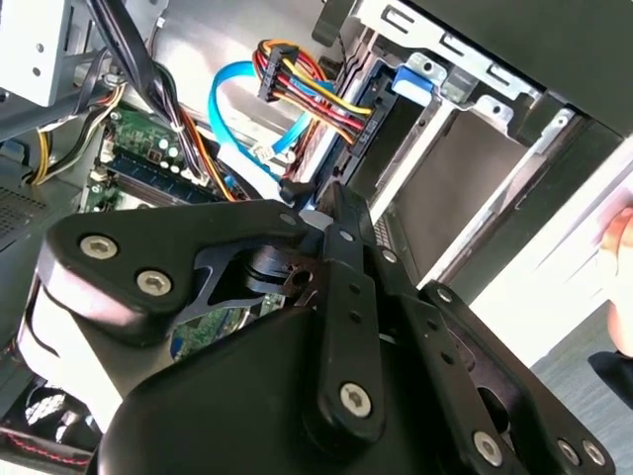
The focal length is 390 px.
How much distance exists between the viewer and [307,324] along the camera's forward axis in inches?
3.35

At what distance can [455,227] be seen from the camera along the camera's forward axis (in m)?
0.24

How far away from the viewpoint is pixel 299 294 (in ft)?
0.35

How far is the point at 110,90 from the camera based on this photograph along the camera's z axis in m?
0.28

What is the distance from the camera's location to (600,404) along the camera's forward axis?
1.76m

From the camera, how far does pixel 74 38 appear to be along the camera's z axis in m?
0.29

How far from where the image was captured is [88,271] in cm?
6.6

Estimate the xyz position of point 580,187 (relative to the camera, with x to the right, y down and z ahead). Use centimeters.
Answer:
(11.3, -2.0, 16.6)

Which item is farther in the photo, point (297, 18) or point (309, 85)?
point (297, 18)

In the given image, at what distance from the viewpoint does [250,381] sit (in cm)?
6.7

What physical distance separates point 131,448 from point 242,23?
0.31 metres

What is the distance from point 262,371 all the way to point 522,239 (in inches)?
6.04

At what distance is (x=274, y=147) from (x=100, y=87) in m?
0.13

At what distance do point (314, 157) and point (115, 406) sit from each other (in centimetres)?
15.0

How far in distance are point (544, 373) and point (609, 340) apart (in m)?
0.28

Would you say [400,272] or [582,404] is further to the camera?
[582,404]

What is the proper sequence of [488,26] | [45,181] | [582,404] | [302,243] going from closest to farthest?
[302,243], [488,26], [45,181], [582,404]

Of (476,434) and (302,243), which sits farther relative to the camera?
(302,243)

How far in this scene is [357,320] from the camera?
0.278ft

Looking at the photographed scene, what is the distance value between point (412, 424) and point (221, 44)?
0.998ft

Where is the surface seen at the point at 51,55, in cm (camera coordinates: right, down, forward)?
(-10.6, -7.2, 15.5)

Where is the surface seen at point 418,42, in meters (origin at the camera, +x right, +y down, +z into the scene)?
(0.038, -0.072, 0.145)

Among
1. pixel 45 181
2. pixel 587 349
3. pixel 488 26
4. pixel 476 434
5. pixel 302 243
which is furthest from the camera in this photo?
pixel 587 349
